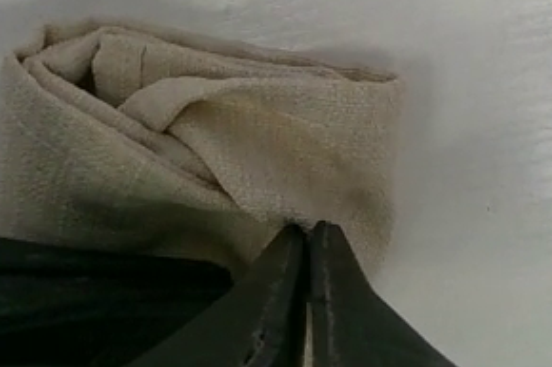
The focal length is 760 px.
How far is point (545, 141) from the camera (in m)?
0.164
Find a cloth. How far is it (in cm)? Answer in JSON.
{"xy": [149, 137], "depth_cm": 14.3}
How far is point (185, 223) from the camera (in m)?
0.149
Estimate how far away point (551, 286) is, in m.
0.174
